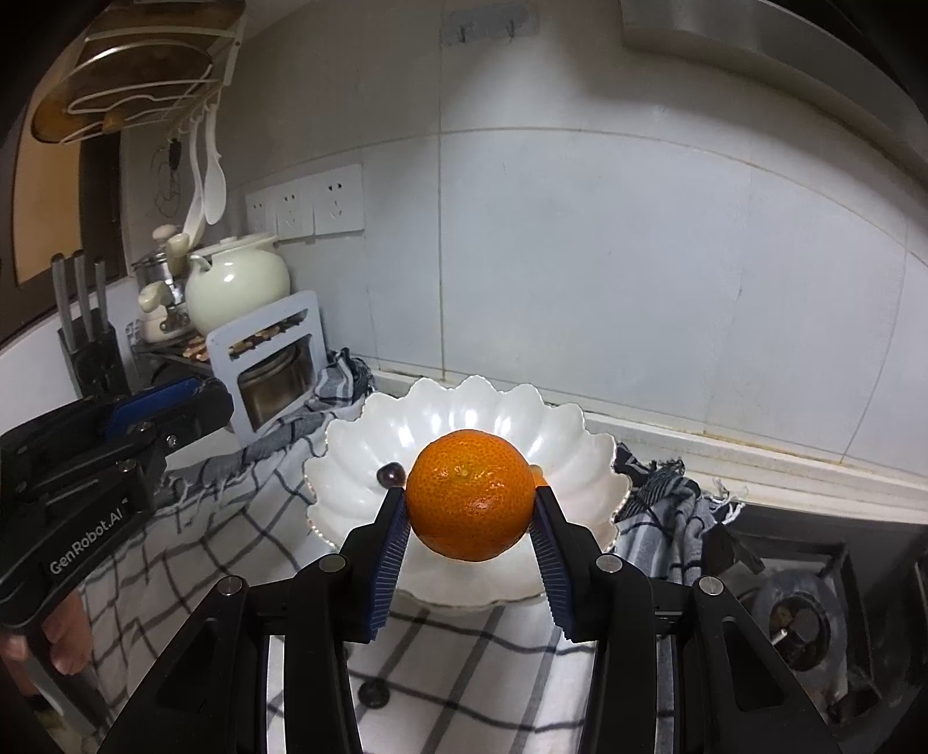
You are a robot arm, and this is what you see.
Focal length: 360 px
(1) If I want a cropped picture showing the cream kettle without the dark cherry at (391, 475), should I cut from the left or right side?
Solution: right
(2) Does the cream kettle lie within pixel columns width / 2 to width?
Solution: no
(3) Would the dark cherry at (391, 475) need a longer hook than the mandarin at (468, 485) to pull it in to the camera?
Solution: yes
